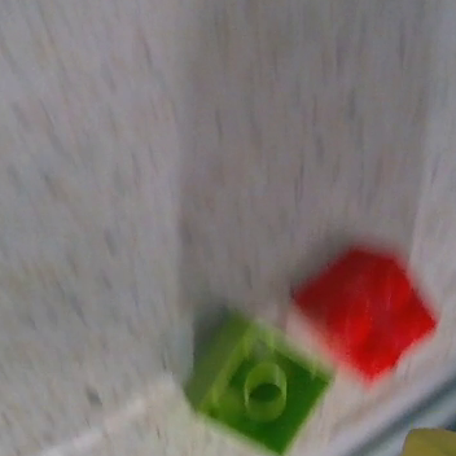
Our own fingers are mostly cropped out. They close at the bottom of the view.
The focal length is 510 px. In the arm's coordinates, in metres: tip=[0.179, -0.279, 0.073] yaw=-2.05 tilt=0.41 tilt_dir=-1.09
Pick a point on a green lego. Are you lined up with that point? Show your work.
Green lego: pixel (258, 387)
Spot straight below the gripper: (121, 349)
Offset right in the image ≈ 0.037 m
Offset up in the image ≈ -0.008 m
Image right, in the arm's axes = (cos(yaw), sin(yaw)) = (cos(-2.05), sin(-2.05)) = (-0.461, -0.887)
Image up, in the arm's axes = (-sin(yaw), cos(yaw)) = (0.887, -0.461)
Move = offset right · image right + offset up · image up = 0.037 · (-0.461, -0.887) + (-0.008) · (0.887, -0.461) = (-0.024, -0.029) m
Target = tip + move = (0.179, -0.279) + (-0.024, -0.029) = (0.155, -0.308) m
Distance to move = √((-0.024)² + (-0.029)²) = 0.038 m
Lined up (within 0.02 m)? 0.038 ≥ 0.02, so no
